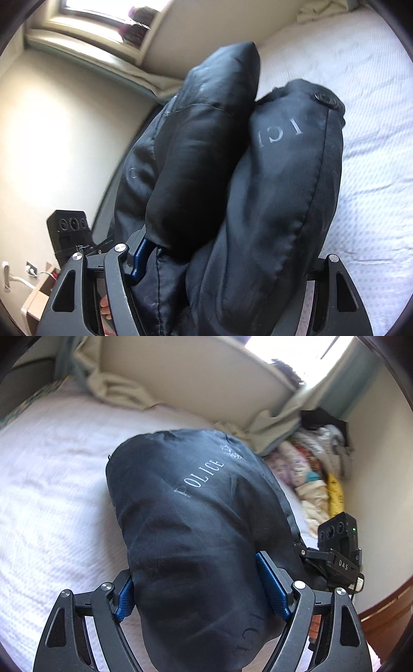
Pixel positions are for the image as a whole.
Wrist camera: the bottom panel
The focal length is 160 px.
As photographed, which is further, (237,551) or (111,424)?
(111,424)

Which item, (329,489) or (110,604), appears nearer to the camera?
(110,604)

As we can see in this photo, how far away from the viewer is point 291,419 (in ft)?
2.336

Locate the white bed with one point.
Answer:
(52,496)

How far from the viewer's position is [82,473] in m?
0.257

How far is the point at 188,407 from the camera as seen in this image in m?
0.753

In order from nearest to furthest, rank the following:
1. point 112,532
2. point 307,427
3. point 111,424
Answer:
1. point 112,532
2. point 111,424
3. point 307,427

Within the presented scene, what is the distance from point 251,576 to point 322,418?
3.401 ft

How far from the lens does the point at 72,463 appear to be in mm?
255

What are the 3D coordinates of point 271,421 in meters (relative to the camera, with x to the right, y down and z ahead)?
(0.409, -0.528, 0.765)

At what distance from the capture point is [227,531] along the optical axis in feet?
0.343

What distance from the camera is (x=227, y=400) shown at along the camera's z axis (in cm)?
74.3

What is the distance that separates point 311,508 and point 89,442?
93.0cm

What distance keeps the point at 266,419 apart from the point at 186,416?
1.533 feet

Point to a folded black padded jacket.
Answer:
(196,532)

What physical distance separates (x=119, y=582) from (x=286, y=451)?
0.922m

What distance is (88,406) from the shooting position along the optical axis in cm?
39.7

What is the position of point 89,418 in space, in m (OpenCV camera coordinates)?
(-0.376, -0.311, 0.363)

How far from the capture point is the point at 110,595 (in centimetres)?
6.7
